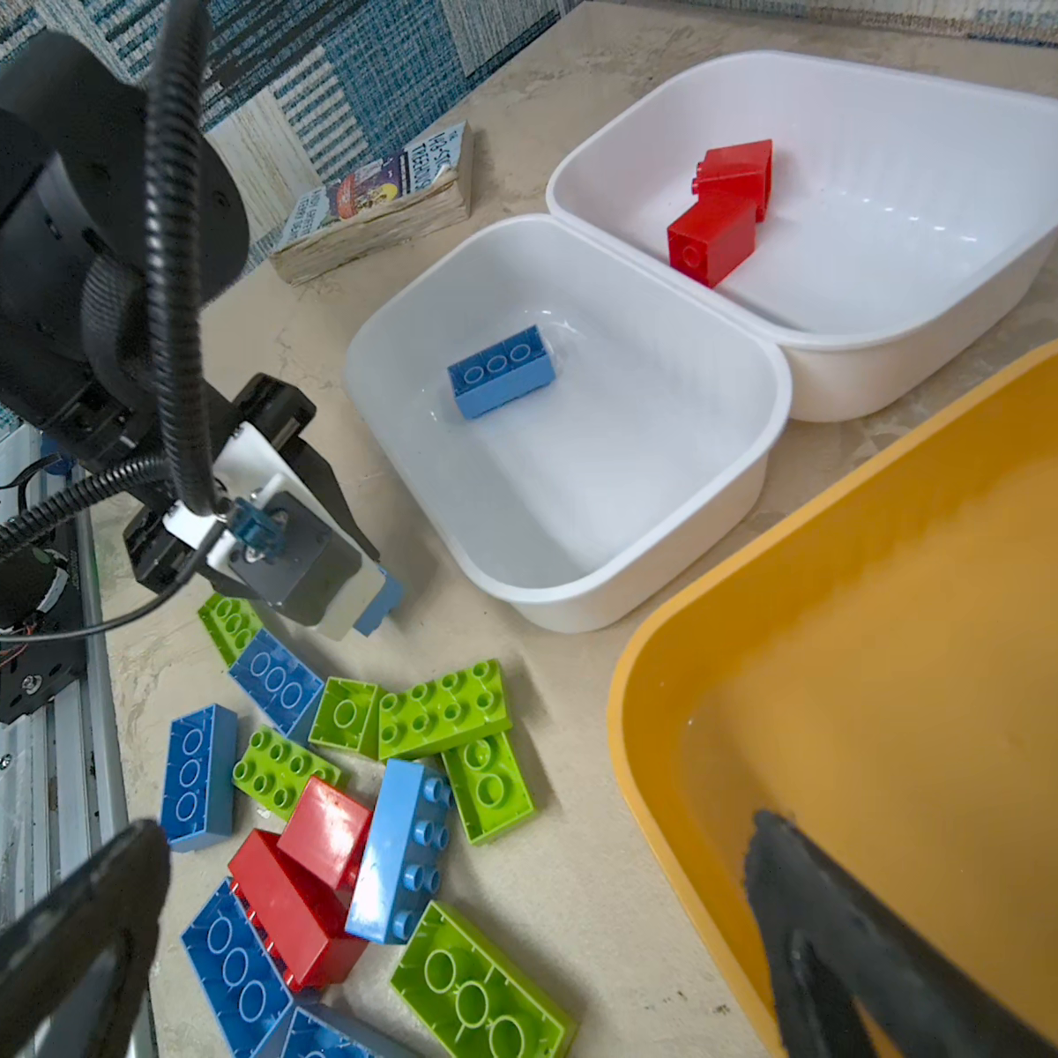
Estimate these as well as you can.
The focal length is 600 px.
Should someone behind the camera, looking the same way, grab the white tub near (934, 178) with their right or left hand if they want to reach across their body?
Left.
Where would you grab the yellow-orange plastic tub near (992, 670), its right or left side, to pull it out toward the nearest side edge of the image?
Right.
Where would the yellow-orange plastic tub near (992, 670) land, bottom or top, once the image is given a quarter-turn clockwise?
Bottom.
